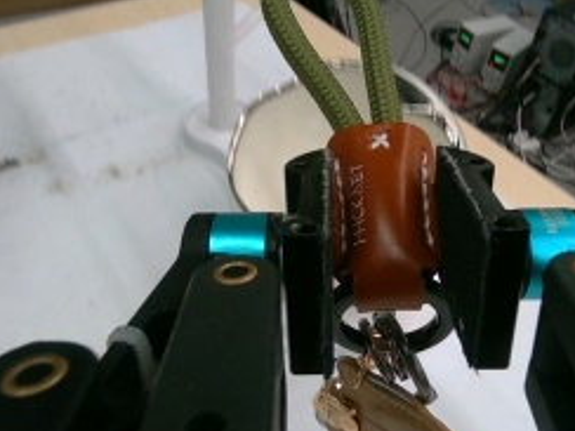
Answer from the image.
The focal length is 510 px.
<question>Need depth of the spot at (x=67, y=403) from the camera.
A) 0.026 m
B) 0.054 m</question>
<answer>B) 0.054 m</answer>
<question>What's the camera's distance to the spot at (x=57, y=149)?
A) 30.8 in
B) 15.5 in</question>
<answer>B) 15.5 in</answer>
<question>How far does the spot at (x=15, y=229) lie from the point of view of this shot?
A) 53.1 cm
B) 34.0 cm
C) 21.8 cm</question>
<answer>B) 34.0 cm</answer>
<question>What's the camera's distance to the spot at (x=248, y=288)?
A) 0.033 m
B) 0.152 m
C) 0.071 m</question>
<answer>C) 0.071 m</answer>
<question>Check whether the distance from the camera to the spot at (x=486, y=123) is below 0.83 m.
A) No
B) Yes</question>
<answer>A) No</answer>
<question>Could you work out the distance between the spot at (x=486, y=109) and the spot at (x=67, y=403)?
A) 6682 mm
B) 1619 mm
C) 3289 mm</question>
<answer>B) 1619 mm</answer>
